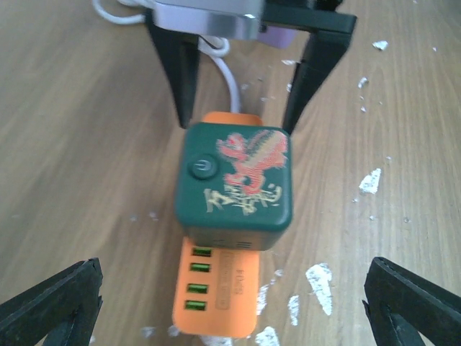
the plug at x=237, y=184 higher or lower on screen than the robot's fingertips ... Higher.
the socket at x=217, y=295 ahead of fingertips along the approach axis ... 5 centimetres.
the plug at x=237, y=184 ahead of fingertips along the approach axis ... 5 centimetres.
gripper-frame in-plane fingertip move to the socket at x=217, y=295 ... Left by 1 centimetre / down by 6 centimetres.
